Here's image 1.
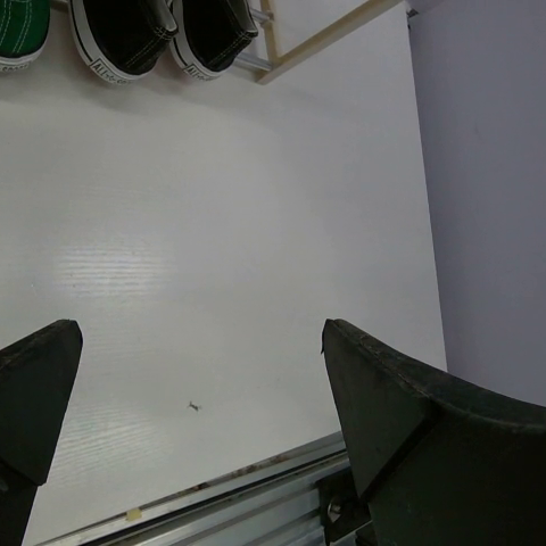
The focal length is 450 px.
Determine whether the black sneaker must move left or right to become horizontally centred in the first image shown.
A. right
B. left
A
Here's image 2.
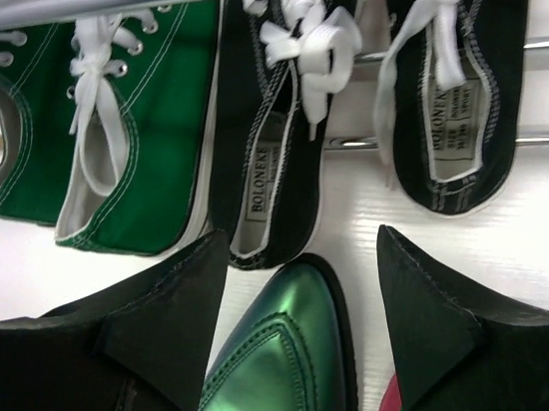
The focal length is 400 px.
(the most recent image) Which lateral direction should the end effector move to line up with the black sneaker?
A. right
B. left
A
